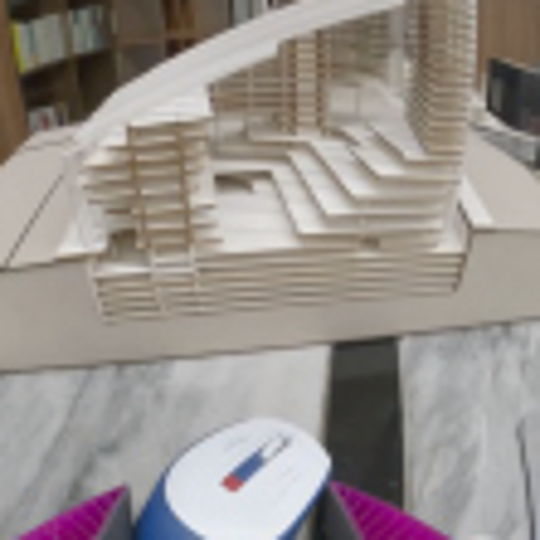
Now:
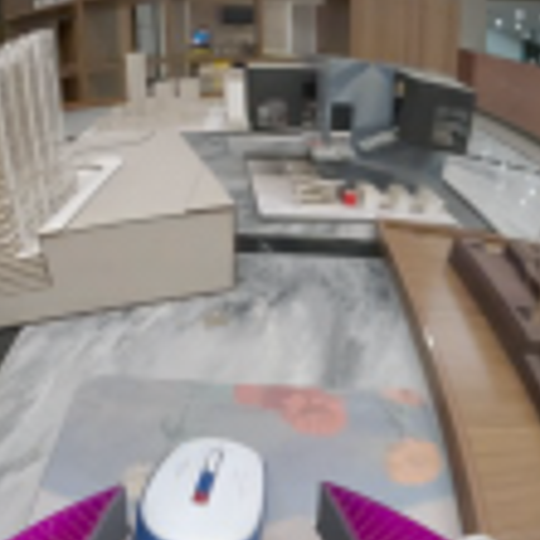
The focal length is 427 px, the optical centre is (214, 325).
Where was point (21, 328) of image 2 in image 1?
[397, 341]
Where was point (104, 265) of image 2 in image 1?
[511, 275]
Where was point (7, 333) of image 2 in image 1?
[378, 346]
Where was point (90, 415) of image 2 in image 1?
out of view
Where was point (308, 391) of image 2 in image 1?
out of view
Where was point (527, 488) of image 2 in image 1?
out of view
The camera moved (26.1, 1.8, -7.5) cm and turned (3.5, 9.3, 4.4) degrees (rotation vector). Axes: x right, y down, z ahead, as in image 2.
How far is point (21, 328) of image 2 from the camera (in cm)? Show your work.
Match in image 1: (397, 341)
Lens distortion: too large to triangulate
Depth by eye ≈ 37.1 cm
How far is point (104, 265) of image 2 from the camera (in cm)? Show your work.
Match in image 1: (511, 275)
Lens distortion: too large to triangulate
Depth by eye ≈ 35.7 cm
